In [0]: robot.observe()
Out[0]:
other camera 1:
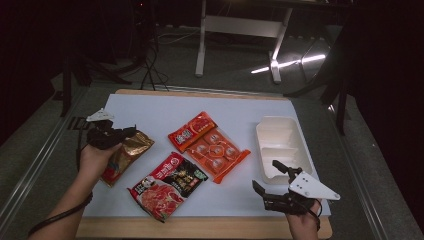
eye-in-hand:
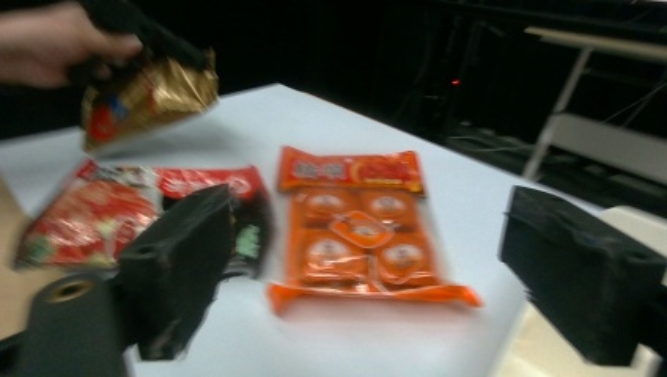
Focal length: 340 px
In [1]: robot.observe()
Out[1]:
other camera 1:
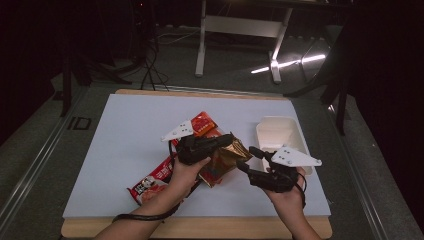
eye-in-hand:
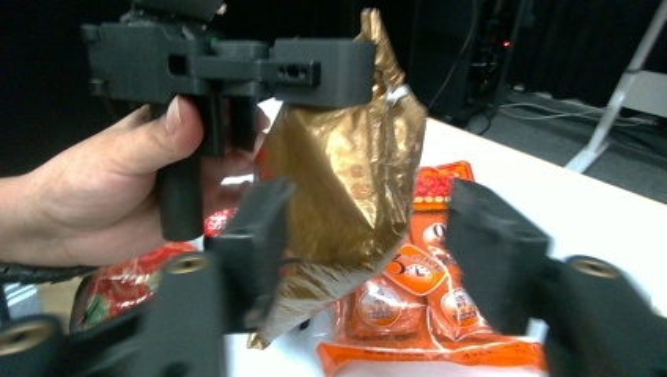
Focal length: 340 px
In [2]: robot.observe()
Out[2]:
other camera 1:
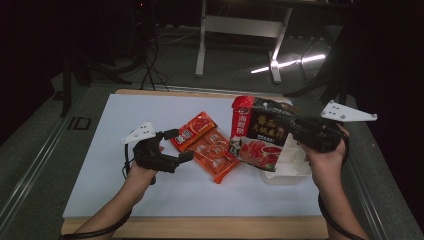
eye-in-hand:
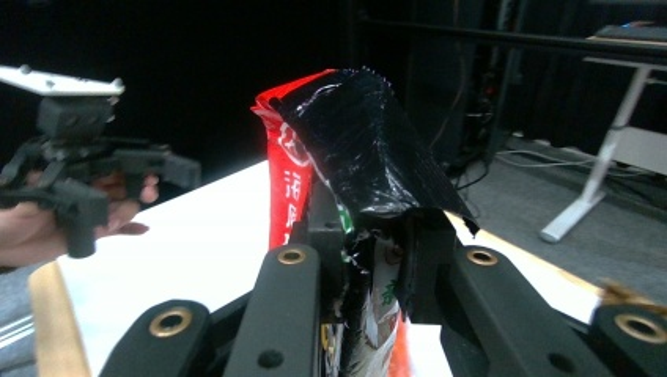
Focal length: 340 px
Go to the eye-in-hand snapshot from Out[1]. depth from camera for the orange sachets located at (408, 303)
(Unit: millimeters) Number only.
276

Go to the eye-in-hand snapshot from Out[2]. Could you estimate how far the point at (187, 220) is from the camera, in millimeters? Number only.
590

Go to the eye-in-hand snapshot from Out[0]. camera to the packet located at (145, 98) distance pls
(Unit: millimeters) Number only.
412

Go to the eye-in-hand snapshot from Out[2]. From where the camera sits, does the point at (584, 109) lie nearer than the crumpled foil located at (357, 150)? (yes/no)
No.

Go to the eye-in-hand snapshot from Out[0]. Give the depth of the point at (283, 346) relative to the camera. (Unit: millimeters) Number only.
251

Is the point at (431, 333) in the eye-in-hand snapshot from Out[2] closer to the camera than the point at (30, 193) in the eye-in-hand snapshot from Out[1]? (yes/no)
No.

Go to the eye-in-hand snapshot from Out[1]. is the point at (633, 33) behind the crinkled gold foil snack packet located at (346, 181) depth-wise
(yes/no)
Yes.

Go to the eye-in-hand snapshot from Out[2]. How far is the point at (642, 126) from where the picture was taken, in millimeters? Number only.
1489

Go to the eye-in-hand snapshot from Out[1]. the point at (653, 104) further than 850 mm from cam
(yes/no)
Yes.

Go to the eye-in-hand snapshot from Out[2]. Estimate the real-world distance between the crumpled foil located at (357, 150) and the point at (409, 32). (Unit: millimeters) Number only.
1355

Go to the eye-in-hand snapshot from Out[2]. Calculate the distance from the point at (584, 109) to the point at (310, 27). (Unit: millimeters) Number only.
1501

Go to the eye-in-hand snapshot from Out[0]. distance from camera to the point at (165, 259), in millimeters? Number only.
63

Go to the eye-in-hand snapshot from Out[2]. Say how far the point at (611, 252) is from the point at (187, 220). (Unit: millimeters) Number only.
1540

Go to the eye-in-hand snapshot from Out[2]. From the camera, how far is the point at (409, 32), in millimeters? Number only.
1282

